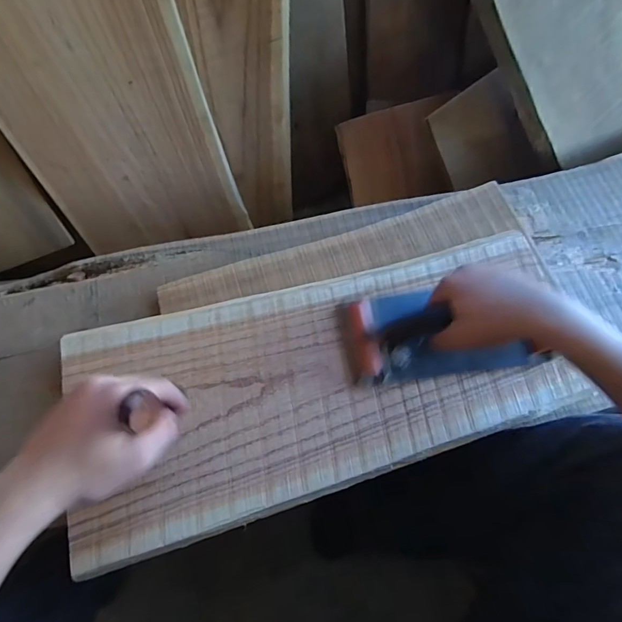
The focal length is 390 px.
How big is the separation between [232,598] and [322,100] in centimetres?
86.6

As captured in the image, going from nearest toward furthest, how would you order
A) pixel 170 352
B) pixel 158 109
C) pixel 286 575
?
1. pixel 170 352
2. pixel 158 109
3. pixel 286 575

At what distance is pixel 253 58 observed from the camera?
57.8 centimetres

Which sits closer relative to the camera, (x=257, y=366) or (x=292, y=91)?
(x=257, y=366)

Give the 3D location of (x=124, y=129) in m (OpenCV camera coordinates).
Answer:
(-0.278, -0.269, 0.556)

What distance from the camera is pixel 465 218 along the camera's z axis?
53.2 centimetres

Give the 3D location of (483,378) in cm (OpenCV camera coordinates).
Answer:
(18.6, 7.4, 43.9)

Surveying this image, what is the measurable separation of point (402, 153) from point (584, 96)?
10.31 inches

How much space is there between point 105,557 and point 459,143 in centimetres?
71.0

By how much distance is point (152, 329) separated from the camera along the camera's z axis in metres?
0.420

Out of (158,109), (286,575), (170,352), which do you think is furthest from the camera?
(286,575)

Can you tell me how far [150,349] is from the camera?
41.3cm

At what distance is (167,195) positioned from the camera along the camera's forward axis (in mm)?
635

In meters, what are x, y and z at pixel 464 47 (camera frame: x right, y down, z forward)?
(0.269, -0.466, 0.710)

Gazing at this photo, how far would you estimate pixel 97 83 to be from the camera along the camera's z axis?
510 millimetres

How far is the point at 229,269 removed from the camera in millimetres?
473

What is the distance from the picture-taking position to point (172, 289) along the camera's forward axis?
0.457 m

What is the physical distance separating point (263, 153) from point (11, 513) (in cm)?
61.0

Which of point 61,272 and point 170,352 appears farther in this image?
point 61,272

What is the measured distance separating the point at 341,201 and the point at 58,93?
50.2 cm

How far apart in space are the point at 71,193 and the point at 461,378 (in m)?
0.631

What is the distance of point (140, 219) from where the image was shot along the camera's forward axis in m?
0.655
